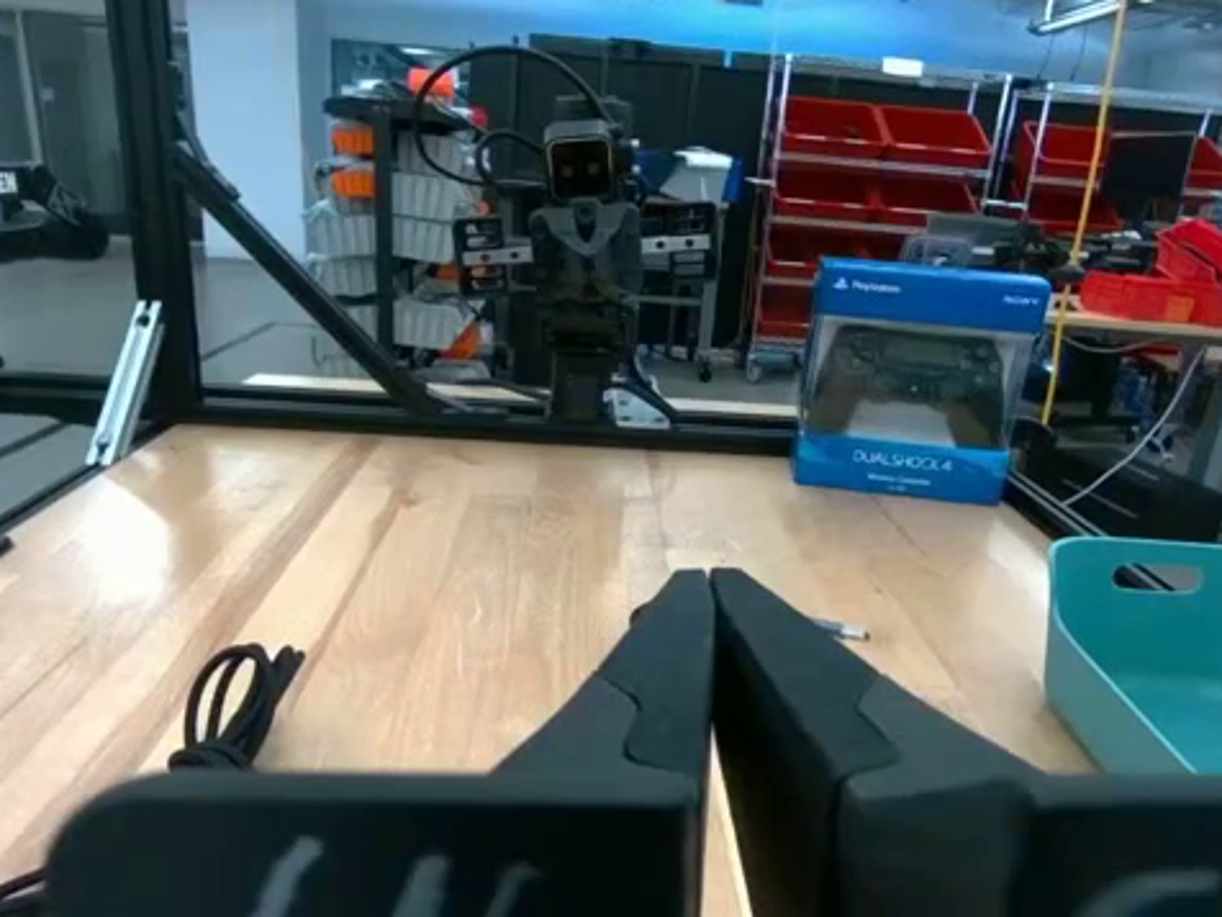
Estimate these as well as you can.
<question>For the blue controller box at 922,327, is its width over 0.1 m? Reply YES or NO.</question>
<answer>YES</answer>
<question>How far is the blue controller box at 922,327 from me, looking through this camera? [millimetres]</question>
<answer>about 635 mm</answer>
